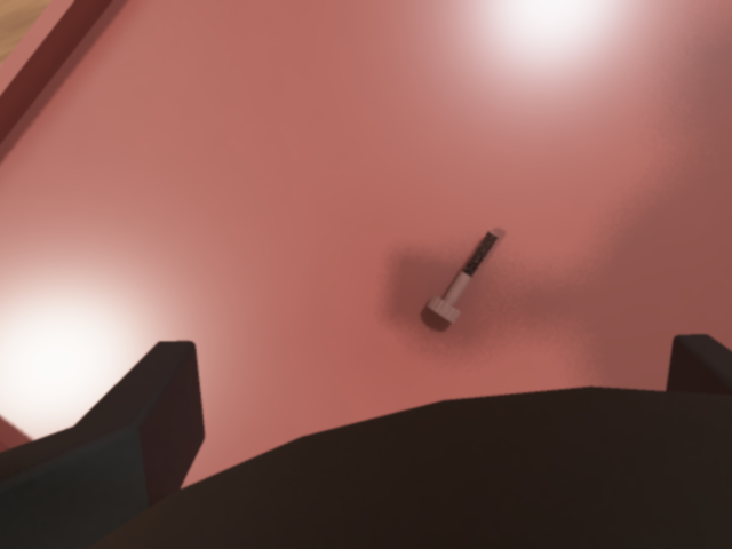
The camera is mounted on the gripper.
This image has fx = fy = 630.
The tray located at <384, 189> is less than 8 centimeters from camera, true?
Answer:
no
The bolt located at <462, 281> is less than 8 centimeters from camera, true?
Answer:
no
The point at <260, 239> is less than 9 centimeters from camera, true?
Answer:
no
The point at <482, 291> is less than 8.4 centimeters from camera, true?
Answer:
no
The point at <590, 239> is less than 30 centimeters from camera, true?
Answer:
yes
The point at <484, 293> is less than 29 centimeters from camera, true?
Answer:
yes
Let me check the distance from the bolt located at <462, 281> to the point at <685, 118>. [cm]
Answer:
approx. 8.5 centimeters
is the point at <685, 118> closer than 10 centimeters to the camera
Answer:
no
